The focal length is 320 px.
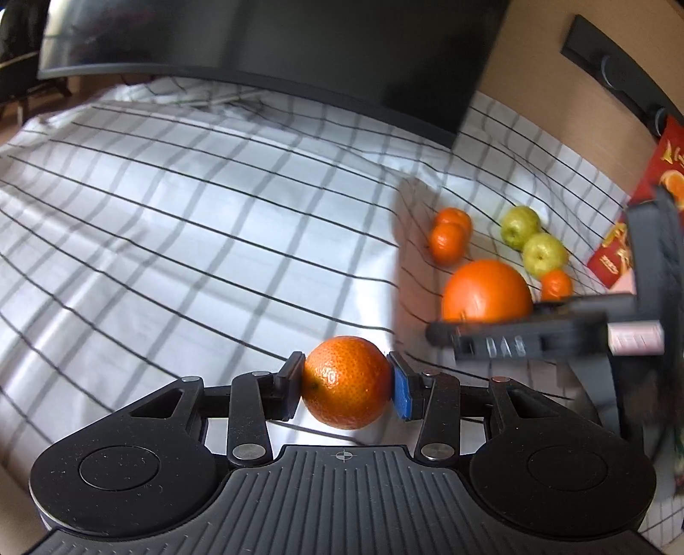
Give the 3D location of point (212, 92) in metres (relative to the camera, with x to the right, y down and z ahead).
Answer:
(-0.187, -0.275, 0.376)

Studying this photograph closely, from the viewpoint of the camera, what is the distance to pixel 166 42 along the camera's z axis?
29.2 cm

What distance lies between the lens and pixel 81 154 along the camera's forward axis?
0.24 m

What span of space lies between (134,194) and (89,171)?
0.259 feet

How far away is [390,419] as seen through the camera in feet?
0.56

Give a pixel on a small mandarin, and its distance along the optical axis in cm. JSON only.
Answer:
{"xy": [345, 382], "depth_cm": 11.8}

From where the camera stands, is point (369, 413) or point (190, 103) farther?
point (190, 103)

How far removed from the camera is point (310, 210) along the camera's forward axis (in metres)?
0.26

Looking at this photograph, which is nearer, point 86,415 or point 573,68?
point 86,415

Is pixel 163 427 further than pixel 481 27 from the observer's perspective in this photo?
No

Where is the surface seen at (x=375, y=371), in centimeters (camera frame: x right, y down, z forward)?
(1.3, 3.5, 12.3)

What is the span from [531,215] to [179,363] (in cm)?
42.5

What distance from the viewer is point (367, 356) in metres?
0.13

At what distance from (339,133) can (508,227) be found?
10.48 inches

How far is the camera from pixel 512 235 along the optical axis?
0.38 m

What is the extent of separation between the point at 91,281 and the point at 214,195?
12.4cm

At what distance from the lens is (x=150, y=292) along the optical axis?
193 millimetres

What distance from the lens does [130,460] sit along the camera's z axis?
0.05 metres

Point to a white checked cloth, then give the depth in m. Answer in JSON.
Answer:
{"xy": [193, 222], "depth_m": 0.240}
